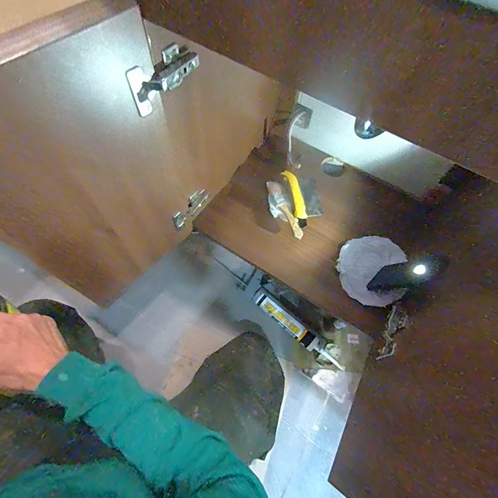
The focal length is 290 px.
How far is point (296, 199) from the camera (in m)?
0.700
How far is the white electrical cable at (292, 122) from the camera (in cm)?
80.9
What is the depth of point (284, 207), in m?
0.694
